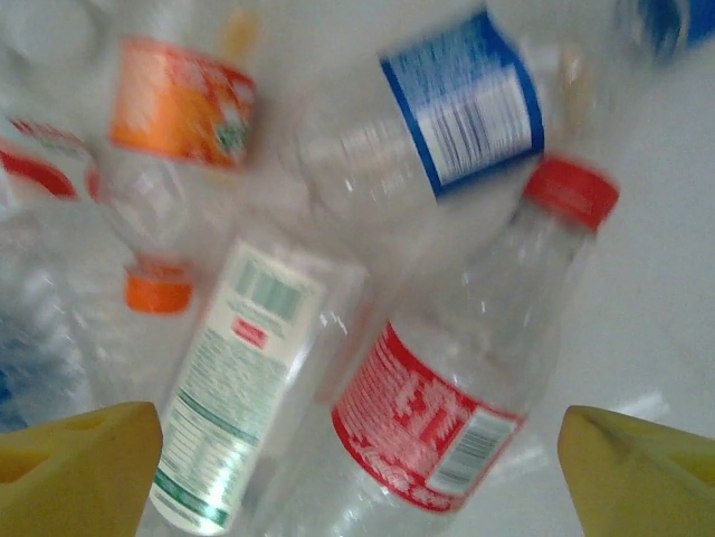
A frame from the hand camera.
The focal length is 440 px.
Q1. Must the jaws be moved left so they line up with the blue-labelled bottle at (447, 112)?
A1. no

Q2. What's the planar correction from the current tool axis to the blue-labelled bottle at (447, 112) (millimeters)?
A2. 30 mm right; 52 mm up

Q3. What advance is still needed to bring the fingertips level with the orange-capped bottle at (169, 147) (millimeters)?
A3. 113 mm

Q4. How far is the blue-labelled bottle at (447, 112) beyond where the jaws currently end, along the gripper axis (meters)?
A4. 0.093 m

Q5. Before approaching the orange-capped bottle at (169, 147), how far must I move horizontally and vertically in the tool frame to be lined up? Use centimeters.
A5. 7.9 cm left; 3.6 cm up

